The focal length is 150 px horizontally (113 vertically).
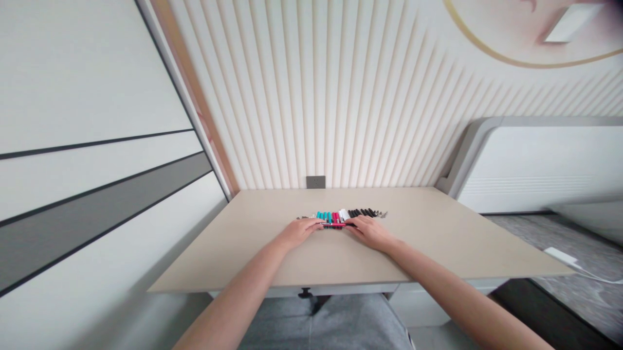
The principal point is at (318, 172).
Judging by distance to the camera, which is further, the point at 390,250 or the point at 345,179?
the point at 345,179

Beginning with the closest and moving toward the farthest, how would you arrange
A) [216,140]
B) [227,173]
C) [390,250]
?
[390,250] < [216,140] < [227,173]

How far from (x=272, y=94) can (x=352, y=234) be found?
621mm

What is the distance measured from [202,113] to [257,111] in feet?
0.604

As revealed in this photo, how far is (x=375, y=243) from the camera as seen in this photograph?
0.379 m

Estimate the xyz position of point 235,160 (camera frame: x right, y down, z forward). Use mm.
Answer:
(-344, -65, 636)

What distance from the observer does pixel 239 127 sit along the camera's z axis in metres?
0.552

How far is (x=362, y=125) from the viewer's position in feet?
1.893

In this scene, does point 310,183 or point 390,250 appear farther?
point 310,183

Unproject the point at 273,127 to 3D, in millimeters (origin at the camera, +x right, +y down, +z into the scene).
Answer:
(-167, -216, 561)

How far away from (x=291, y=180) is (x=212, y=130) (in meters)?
0.390

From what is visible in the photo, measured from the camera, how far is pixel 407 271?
1.076 feet

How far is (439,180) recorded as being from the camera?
75.7 centimetres

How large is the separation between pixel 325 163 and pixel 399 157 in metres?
0.323

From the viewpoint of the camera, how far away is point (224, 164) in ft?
2.107

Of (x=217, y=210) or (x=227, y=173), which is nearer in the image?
(x=217, y=210)

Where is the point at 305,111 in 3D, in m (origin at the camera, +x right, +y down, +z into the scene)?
(-0.049, -0.280, 0.531)

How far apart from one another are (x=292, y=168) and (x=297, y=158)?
6.6cm

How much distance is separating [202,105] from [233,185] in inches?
16.86

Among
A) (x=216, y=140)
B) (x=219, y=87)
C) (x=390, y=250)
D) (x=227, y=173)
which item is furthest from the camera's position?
(x=227, y=173)

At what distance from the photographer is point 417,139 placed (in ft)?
2.068

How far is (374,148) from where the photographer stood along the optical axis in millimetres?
641

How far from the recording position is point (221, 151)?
60.7 cm
